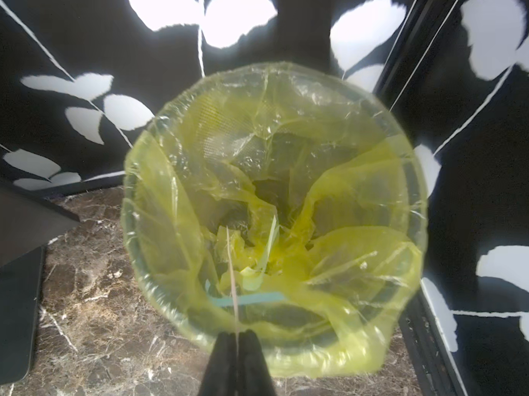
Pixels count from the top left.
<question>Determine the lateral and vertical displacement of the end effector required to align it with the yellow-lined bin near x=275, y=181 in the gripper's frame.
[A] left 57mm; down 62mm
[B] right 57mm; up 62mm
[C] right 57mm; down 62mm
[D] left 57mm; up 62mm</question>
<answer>[C]</answer>
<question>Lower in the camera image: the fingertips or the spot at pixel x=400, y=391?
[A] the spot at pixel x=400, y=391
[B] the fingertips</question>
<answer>[A]</answer>
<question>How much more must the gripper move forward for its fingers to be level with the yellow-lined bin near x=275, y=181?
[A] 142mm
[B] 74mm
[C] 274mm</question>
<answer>[C]</answer>
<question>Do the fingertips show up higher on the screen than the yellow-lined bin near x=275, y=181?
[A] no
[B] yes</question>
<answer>[A]</answer>
